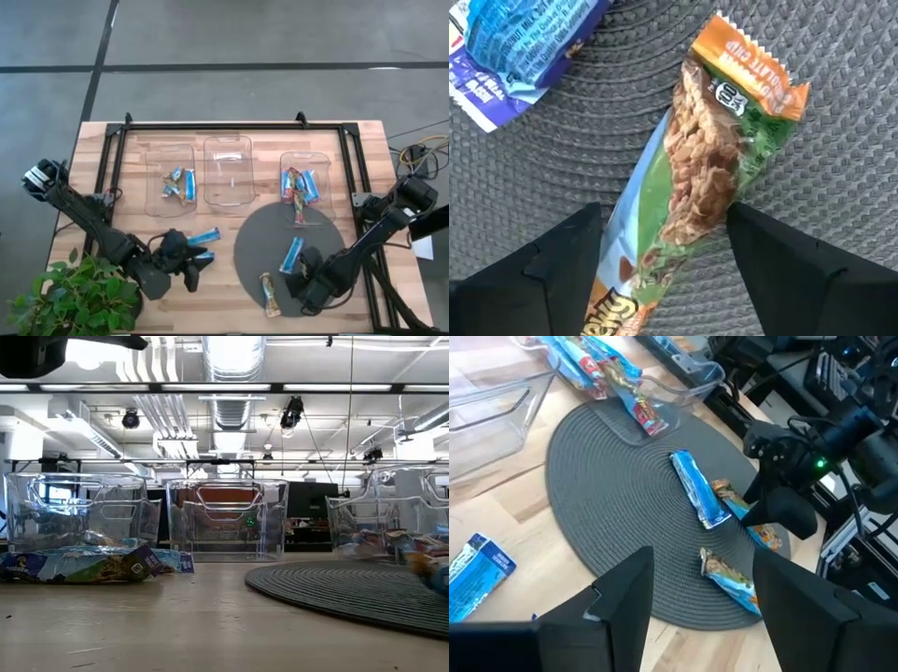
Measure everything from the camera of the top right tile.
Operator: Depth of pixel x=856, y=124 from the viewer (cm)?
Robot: approx. 10.6 cm
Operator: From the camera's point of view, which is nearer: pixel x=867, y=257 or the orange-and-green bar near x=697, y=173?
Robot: the orange-and-green bar near x=697, y=173
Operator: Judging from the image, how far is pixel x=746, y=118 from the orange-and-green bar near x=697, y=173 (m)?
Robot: approx. 0.021 m
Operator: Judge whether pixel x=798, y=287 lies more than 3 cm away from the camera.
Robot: yes
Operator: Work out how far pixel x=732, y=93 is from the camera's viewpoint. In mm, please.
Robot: approx. 90 mm
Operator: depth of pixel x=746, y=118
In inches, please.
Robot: approx. 3.5 in
